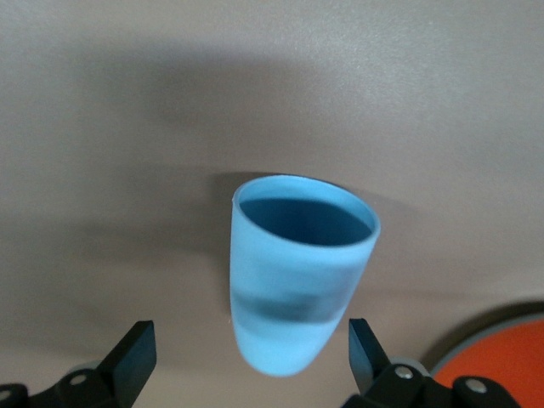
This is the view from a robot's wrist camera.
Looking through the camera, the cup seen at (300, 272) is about 150 millimetres away.
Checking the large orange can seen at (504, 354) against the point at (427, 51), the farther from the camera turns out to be the large orange can seen at (504, 354).
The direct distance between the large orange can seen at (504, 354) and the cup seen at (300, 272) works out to 177 millimetres.
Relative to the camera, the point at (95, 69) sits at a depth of 183 millimetres.
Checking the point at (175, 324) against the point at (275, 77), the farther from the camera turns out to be the point at (175, 324).
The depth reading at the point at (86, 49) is 179 millimetres.
